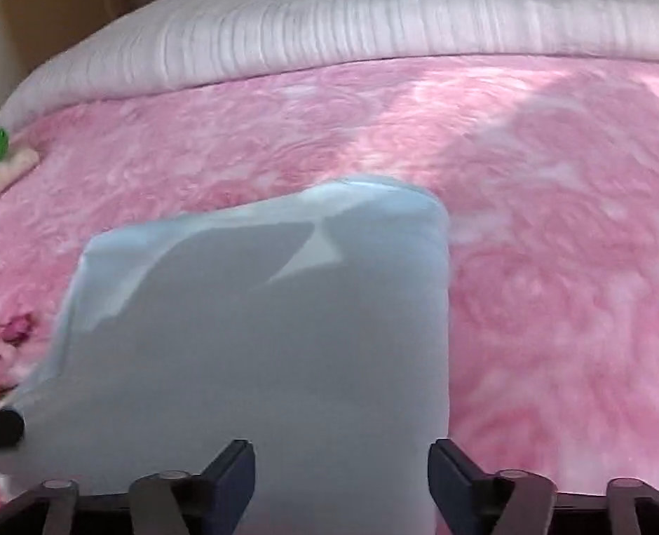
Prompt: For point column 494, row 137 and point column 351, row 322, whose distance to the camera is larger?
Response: Looks like point column 494, row 137.

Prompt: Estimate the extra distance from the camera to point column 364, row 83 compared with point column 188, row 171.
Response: 12.8 cm behind.

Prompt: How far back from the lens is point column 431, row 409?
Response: 23.2 cm from the camera.

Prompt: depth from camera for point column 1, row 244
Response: 52.5 cm, roughly.

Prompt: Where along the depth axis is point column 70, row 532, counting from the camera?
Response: That's 6.7 cm.

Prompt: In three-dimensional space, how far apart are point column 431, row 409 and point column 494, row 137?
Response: ~37.0 cm

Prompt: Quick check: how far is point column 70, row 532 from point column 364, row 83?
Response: About 71.0 cm apart.

